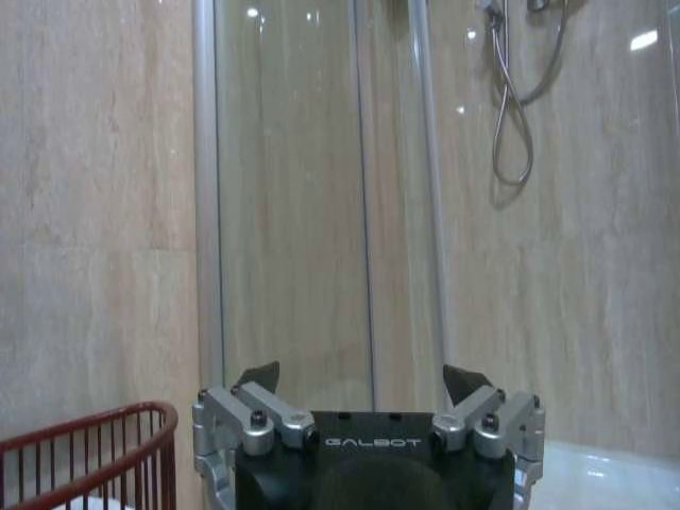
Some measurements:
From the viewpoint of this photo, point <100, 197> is 57.4 cm away.
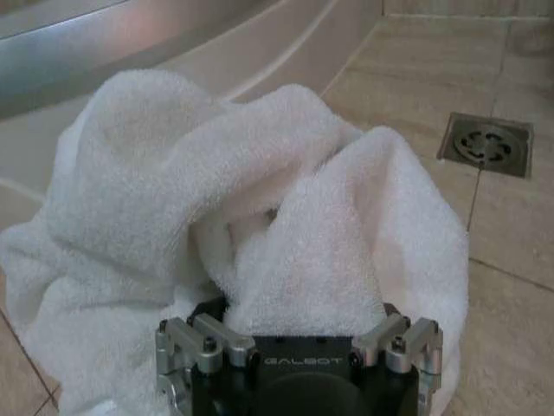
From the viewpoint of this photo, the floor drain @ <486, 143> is 40.7 cm away.
